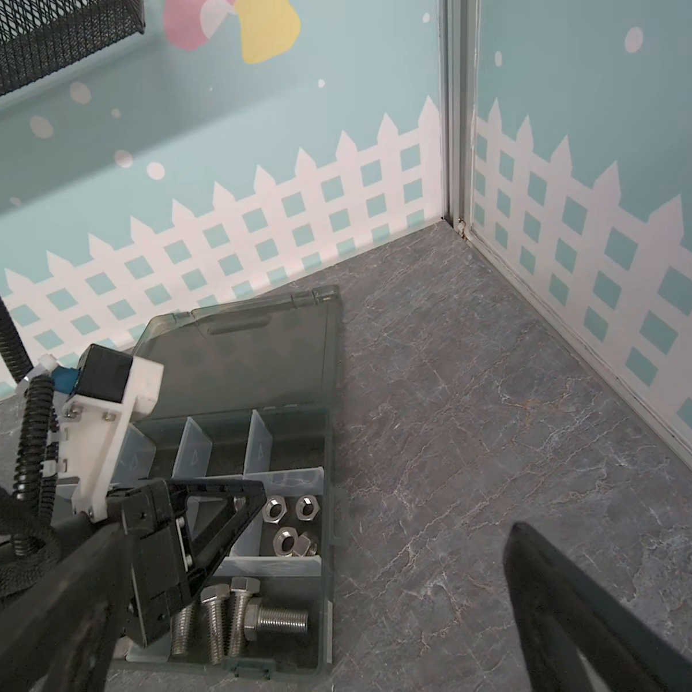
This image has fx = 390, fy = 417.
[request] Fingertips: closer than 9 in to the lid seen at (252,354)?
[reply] no
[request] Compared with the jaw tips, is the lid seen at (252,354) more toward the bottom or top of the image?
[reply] The lid seen at (252,354) is nearer the top of the image than the jaw tips.
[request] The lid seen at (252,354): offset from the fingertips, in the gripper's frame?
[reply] In the end effector's own frame, reaching the lid seen at (252,354) takes a move of 3.2 in to the left, 6.7 in down and 15.2 in forward.
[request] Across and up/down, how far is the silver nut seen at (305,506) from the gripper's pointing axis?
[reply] It's 0.3 in to the left and 8.6 in down.
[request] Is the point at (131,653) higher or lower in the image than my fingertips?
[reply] The point at (131,653) is lower in the image.
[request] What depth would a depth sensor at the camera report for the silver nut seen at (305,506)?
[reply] 14.5 in or so.
